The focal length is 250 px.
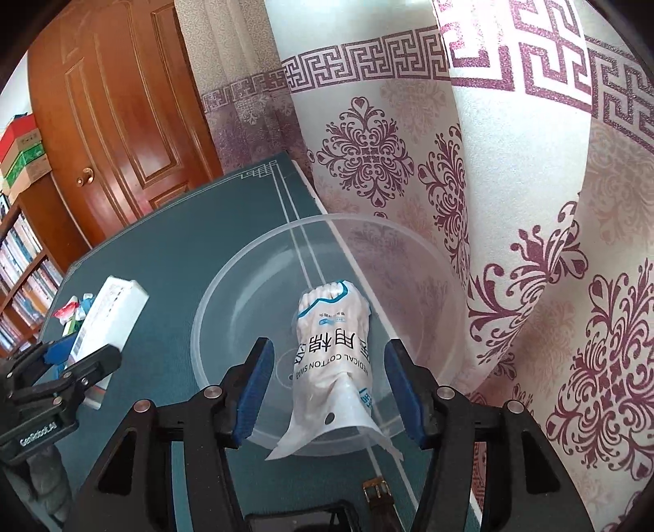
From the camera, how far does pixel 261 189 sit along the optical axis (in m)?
0.43

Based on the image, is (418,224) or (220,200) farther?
(220,200)

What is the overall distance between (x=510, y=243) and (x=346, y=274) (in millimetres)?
183

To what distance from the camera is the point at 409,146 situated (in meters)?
0.22

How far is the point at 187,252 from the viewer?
34.6cm

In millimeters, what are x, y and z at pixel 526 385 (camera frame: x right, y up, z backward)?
(195, -106, -173)

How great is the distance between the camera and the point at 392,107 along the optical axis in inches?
8.41

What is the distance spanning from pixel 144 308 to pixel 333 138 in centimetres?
33.7

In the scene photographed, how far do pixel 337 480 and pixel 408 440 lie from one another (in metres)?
0.06

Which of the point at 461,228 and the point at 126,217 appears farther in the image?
the point at 126,217

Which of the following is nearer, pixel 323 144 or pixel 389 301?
pixel 389 301

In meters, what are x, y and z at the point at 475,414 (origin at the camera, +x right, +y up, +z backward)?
(0.050, -0.046, -0.065)

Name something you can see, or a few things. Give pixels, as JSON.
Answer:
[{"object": "cotton swab bag", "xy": [333, 348]}, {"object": "clear bowl", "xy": [229, 295]}]

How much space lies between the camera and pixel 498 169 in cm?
6.7

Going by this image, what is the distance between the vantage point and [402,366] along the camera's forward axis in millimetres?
91

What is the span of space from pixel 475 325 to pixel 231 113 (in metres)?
0.57

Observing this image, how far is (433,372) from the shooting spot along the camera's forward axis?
14.6 cm

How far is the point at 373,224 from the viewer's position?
25.0cm
